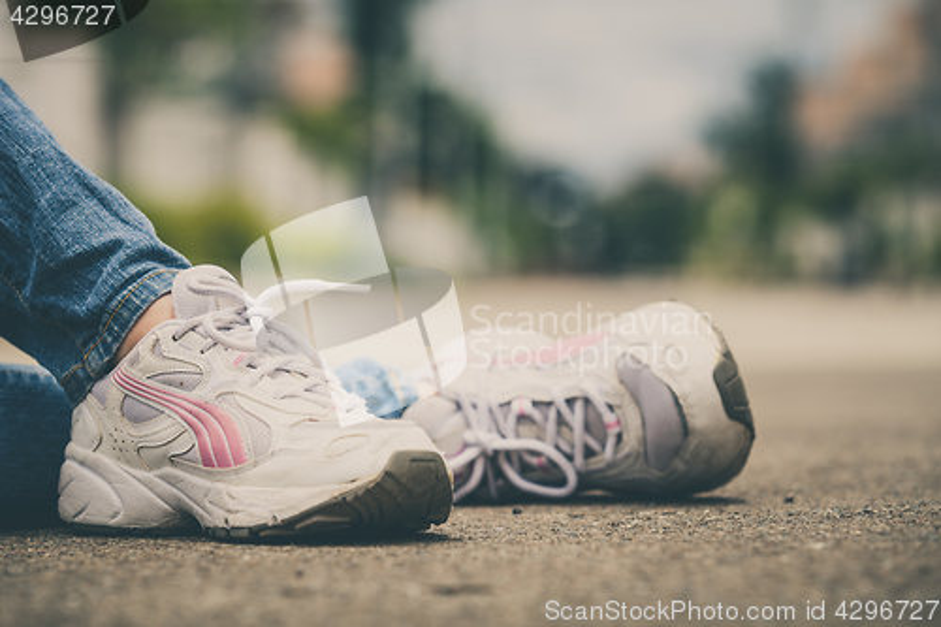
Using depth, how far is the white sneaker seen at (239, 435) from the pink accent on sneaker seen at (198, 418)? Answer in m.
0.033
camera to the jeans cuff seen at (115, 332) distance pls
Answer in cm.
90.3
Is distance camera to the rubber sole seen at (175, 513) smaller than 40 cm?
No.
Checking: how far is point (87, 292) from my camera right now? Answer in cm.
90.3
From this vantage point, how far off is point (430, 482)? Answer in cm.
82.9
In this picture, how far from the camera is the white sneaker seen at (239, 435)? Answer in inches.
33.8
